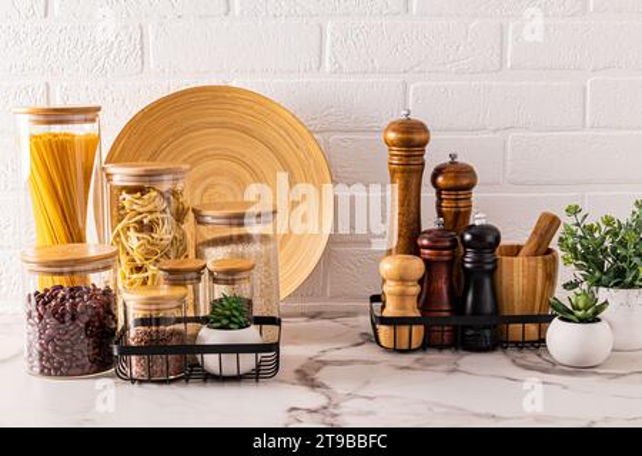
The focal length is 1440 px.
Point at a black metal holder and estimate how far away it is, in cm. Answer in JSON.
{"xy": [460, 328], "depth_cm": 198.8}
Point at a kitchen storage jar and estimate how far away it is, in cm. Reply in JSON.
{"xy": [62, 173], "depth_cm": 201.0}
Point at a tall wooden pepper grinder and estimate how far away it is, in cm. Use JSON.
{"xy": [407, 178], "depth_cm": 203.2}
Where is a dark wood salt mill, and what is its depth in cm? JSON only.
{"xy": [454, 203], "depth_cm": 203.4}
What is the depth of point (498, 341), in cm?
201.2
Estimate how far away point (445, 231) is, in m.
2.00
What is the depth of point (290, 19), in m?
2.17
